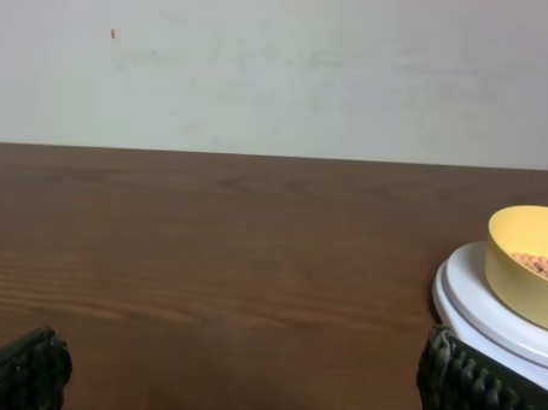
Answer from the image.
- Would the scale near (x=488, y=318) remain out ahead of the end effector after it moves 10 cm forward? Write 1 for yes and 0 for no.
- 1
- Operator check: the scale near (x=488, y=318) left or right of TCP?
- From what I can see, right.
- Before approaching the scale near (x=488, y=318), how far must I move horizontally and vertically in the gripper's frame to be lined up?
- Shift 17.5 cm right and 12.0 cm down.
